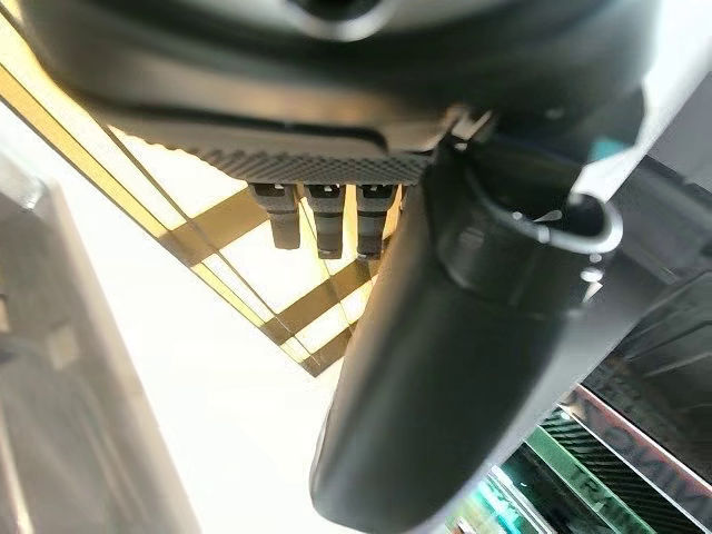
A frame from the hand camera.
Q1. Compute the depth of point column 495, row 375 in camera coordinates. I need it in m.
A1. It's 0.059 m away.

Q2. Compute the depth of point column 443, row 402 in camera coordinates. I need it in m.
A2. It's 0.064 m away.

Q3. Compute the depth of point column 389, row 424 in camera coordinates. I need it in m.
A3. It's 0.069 m away.

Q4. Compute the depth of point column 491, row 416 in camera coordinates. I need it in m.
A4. It's 0.064 m away.

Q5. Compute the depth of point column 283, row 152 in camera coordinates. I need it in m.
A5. It's 0.063 m away.

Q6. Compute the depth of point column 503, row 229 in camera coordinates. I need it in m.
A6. It's 0.049 m away.

